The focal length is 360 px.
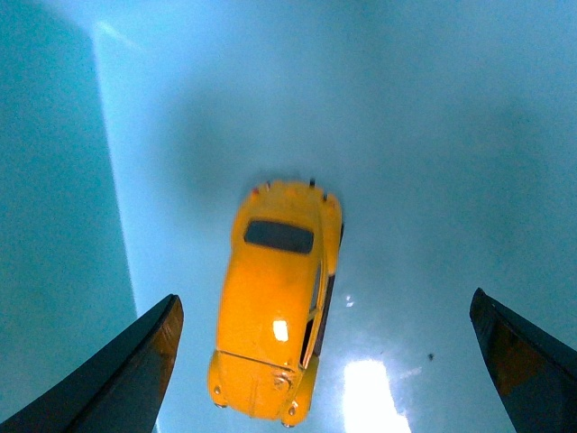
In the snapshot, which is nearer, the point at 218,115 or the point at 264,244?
the point at 264,244

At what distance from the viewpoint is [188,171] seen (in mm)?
174

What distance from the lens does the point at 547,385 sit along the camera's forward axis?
75 mm

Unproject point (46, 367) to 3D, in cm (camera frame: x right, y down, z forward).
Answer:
(-9.3, 5.6, 13.8)

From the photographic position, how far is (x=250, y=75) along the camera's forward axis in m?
0.16

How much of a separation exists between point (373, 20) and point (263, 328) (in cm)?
13.2

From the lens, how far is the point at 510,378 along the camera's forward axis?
0.279ft

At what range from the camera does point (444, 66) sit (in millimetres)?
147

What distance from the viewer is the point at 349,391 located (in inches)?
6.52

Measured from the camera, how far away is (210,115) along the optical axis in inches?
6.65

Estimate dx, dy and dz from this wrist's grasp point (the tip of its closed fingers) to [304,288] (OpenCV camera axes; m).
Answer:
(-0.003, 0.002, 0.024)

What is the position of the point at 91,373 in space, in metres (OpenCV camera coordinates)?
(-0.038, 0.029, 0.069)

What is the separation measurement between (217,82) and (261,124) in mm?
30

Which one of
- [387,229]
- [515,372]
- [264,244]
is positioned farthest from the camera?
[387,229]

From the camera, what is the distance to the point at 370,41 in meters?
0.15

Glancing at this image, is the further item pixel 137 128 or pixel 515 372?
pixel 137 128

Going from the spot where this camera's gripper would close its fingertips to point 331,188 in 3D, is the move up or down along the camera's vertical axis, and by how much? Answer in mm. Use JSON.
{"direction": "up", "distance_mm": 36}

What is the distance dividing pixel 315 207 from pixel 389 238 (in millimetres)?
40

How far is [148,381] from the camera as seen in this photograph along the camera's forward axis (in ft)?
0.27

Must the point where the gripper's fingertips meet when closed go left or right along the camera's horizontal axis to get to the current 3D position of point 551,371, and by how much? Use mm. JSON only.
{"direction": "right", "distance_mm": 46}

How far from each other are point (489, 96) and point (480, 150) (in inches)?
0.84

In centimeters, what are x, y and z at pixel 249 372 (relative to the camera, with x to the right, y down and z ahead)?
(-1.4, 5.5, 13.2)

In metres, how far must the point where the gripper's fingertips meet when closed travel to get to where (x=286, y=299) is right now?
0.03

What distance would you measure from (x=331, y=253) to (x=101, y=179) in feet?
0.39

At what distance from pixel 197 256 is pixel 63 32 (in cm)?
11.9

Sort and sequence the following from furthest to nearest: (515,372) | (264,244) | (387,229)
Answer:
(387,229) > (264,244) > (515,372)
